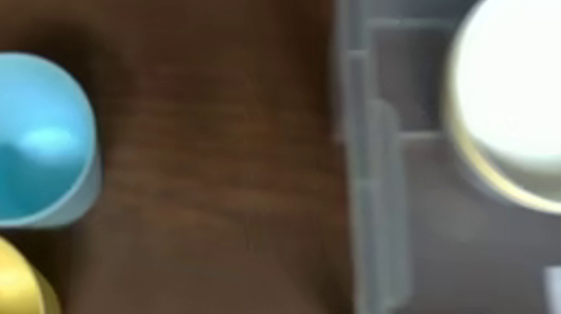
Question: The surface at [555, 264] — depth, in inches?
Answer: 15.7 inches

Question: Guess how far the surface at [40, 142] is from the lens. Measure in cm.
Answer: 38.4 centimeters

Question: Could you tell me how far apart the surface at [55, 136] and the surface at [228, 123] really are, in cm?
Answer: 9.5 centimeters

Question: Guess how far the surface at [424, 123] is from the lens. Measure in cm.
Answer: 41.3 centimeters

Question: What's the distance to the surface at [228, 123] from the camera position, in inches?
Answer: 15.9 inches

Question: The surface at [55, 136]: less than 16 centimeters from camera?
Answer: nope

